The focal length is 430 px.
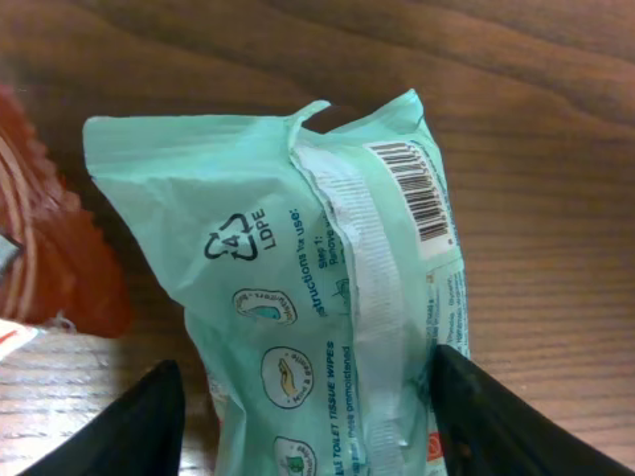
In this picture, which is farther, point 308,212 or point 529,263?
point 529,263

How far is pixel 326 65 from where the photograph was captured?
0.116m

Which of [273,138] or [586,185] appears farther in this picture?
[586,185]

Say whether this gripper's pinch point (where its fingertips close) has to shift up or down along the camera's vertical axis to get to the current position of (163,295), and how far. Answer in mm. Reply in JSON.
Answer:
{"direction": "up", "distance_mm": 20}

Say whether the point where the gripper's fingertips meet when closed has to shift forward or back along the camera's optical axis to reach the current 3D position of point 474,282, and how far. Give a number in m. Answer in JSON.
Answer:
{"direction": "forward", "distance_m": 0.032}

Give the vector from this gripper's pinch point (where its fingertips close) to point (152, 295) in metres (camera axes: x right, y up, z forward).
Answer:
(-0.035, 0.020, 0.009)

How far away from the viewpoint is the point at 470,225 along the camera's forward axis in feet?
0.416

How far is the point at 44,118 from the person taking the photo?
0.098 m

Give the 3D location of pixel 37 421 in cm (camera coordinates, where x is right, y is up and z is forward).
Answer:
(-6.6, -4.3, 9.7)

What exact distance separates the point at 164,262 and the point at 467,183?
0.088m

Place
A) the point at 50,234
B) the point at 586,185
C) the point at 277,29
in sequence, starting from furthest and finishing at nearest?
the point at 586,185 > the point at 277,29 > the point at 50,234

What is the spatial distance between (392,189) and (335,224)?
0.017 m

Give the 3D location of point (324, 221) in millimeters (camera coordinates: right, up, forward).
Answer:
(1, 3, 81)

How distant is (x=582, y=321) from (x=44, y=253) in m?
0.147

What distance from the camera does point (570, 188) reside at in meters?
0.136

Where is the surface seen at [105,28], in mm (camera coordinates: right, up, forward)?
(-52, 51, 101)

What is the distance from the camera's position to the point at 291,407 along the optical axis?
87 millimetres

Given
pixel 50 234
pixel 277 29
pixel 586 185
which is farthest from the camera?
pixel 586 185

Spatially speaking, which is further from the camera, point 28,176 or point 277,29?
point 277,29

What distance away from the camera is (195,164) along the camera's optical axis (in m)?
0.087

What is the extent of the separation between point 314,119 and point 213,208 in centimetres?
4.6

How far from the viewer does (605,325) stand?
0.456ft

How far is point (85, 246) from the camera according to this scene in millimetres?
80

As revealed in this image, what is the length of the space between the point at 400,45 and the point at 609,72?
0.072 metres

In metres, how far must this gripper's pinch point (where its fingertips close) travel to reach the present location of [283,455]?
0.013

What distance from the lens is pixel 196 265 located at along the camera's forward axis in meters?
0.083
